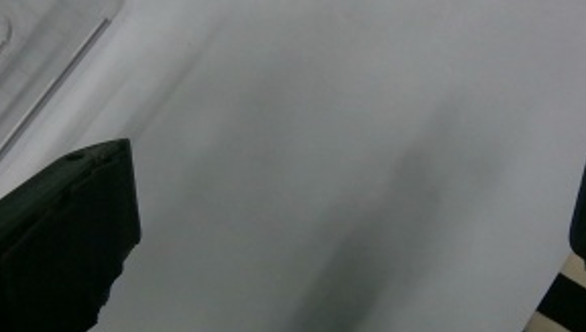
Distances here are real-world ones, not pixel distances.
How far apart, point to point, are pixel <499, 153> and pixel <332, 139>? Roughly is fine.
64mm
the depth at pixel <371, 13>? Roughly is fine.
174mm
What depth would a depth sensor at the camera report for pixel <110, 271>? Roughly is fine.
82mm
Tell me whether pixel <84, 198> is closer to the camera than pixel <552, 245>.
Yes
Distance between pixel <110, 271> and pixel <84, 198> please
Roughly is fine.
16mm
